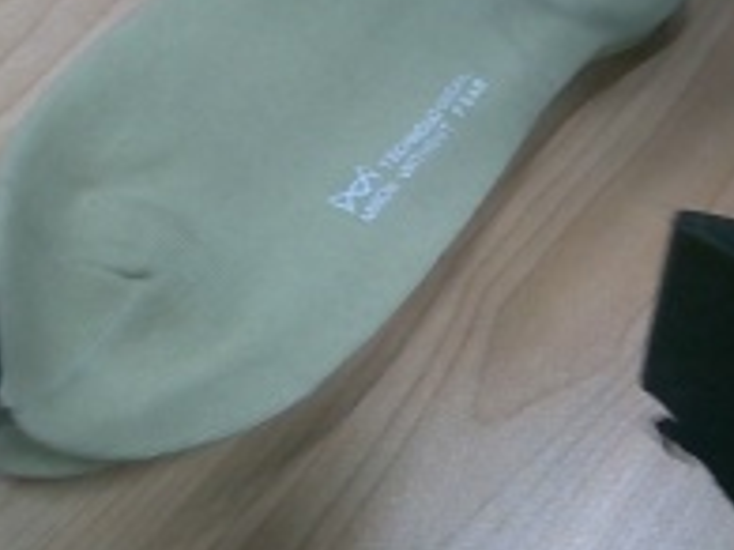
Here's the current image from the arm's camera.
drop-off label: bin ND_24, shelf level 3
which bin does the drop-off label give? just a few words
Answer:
bin ND_24
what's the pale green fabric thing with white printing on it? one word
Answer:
sock
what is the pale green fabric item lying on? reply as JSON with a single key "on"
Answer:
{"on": "wood-grain surface"}
The surface at 314,227 and the surface at 438,62: which one is nearer to the camera? Reply in plain English.
Answer:
In the comparison between the surface at 314,227 and the surface at 438,62, the closer to the camera is the surface at 314,227.
Work out which of the sock @ 299,133 and the surface at 604,73 is closer to the camera. Reply in plain English.
Answer:
In this photo, of the sock @ 299,133 and the surface at 604,73, the one closer to the camera is the sock @ 299,133.
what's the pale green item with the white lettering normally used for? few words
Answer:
covering the foot
How much farther away does the surface at 702,182 sit than the surface at 491,348? Use cm. Reply in plain English.
Answer:
The surface at 702,182 sits deeper in the scene than the surface at 491,348, by 3.1 centimeters.
